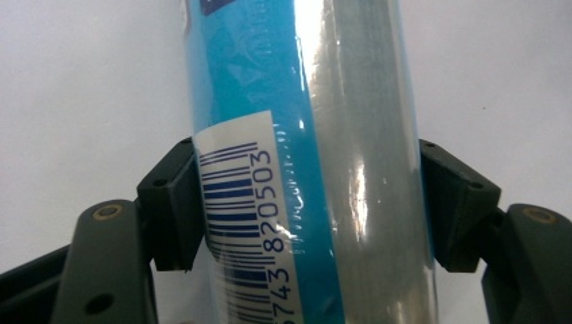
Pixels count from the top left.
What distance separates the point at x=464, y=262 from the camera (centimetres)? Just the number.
7.9

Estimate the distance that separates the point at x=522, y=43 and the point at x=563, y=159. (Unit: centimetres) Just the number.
5.3

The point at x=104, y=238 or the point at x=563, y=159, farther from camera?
point at x=563, y=159

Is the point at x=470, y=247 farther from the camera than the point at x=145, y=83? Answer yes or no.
no

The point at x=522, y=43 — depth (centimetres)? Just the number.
12.5

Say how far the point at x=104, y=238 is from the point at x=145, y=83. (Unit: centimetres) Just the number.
6.7

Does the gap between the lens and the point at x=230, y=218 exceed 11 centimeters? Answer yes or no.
no

